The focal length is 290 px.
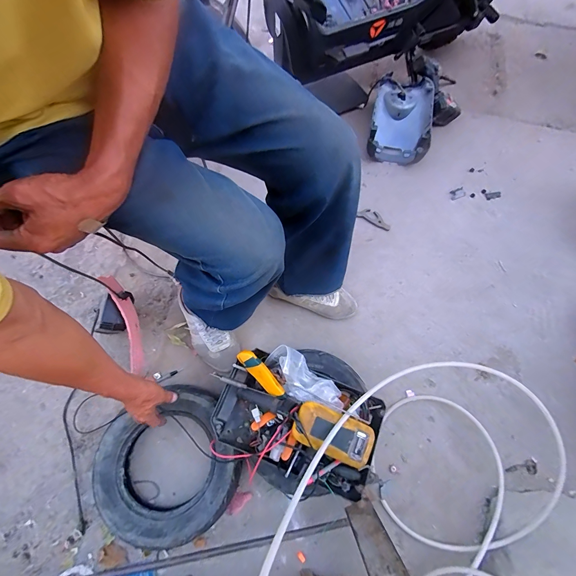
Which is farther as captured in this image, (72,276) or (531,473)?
(72,276)

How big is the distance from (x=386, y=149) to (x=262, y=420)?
96.9cm

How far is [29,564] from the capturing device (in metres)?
0.638

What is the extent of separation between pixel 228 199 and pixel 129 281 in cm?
63.0

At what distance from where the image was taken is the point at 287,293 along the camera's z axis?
0.803 metres

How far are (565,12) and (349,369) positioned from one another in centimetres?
173.7

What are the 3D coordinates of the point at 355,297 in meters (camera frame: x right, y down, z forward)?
(0.204, 0.028, 0.894)

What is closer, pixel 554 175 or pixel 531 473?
pixel 531 473

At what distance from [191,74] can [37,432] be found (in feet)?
2.899

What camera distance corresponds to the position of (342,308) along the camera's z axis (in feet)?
2.788

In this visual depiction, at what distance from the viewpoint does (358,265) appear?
36.81 inches

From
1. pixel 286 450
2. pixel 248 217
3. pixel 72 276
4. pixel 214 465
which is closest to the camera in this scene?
pixel 248 217

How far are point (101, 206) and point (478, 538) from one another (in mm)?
1004

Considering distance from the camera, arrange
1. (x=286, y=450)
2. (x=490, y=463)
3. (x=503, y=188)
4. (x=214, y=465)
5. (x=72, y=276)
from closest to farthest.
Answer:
(x=286, y=450)
(x=214, y=465)
(x=490, y=463)
(x=72, y=276)
(x=503, y=188)

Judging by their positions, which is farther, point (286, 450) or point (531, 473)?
point (531, 473)

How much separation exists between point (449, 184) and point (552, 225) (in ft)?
1.211

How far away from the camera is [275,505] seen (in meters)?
0.700

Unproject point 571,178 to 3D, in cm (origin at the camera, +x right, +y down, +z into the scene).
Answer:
(101.6, -39.1, 105.6)

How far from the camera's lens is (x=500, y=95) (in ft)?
3.747

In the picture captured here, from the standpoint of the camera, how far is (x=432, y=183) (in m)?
1.020

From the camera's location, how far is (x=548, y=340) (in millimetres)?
855

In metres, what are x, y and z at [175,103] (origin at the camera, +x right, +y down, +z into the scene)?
(-0.159, -0.261, 0.417)

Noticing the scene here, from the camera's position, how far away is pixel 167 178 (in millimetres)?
379
